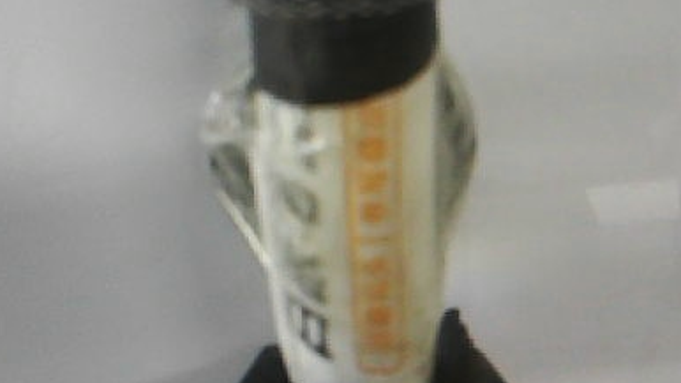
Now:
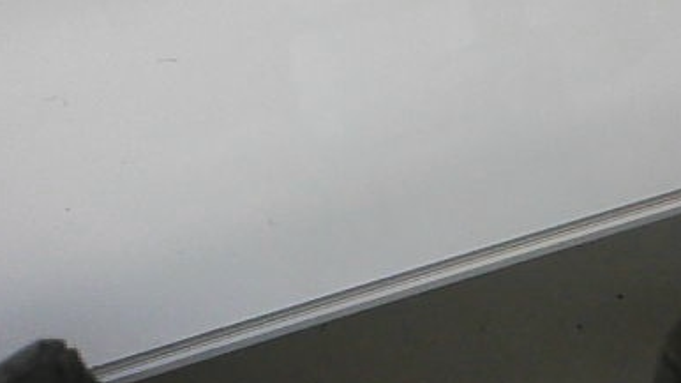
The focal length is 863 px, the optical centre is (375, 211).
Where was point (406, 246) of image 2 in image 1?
out of view
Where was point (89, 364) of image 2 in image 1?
out of view
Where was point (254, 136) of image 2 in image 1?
out of view
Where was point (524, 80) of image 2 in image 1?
out of view
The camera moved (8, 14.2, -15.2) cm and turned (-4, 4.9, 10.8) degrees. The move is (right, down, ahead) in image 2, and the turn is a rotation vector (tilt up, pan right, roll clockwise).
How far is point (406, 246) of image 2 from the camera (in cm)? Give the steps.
Match in image 1: out of view, so can't triangulate
Estimated depth ≈ 43.7 cm
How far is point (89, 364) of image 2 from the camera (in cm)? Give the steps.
Match in image 1: out of view, so can't triangulate
Estimated depth ≈ 43.2 cm
